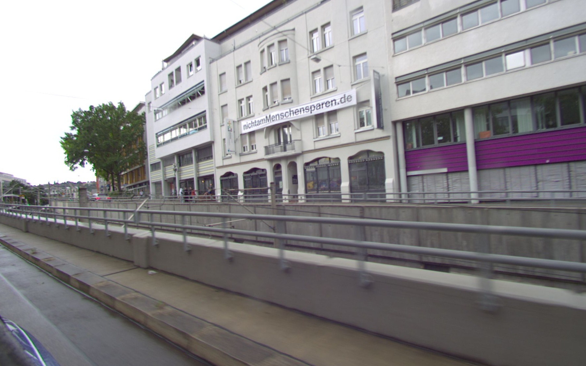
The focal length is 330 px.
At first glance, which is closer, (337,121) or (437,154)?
(437,154)

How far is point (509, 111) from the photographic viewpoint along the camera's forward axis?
930 inches

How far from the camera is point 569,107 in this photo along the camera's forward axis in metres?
21.1

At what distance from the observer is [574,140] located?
682 inches

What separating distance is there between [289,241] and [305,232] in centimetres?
106

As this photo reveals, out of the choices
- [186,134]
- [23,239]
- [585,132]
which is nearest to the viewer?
[23,239]

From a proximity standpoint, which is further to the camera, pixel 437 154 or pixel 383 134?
pixel 383 134

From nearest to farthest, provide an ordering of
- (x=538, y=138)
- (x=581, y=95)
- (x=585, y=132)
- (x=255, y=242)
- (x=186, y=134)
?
(x=255, y=242), (x=585, y=132), (x=538, y=138), (x=581, y=95), (x=186, y=134)

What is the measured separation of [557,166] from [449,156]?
18.2 feet

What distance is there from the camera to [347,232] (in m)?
12.4

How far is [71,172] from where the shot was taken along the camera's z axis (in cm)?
6938

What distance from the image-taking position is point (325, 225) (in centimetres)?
1304

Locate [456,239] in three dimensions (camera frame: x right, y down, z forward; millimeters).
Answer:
(4929, 1673, 9872)

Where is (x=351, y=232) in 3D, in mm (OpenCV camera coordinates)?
(2190, 1803, 12240)

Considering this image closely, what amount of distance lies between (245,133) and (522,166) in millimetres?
22794

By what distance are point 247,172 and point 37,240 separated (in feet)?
75.5

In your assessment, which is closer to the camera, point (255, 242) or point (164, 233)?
point (255, 242)

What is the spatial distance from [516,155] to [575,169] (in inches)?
107

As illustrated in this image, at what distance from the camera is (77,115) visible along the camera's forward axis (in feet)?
202

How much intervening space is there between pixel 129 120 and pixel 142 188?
614 inches

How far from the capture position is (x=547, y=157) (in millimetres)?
18065

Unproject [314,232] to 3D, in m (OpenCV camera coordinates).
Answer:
(0.89, 2.00, 13.40)

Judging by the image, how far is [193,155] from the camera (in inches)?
1578
